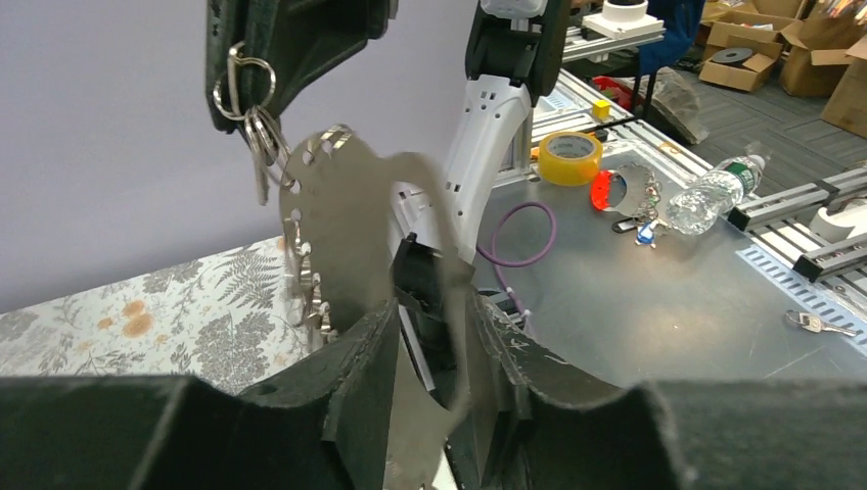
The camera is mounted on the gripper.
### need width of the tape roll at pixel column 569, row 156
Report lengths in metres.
Approximately 0.102 m.

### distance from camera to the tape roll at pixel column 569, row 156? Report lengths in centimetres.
It's roughly 78.4 cm from the lens.

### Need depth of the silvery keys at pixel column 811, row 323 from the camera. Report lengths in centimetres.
About 51.2 cm.

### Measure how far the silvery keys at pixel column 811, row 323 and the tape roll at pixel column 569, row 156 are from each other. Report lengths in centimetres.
Around 42.3 cm, point to point.

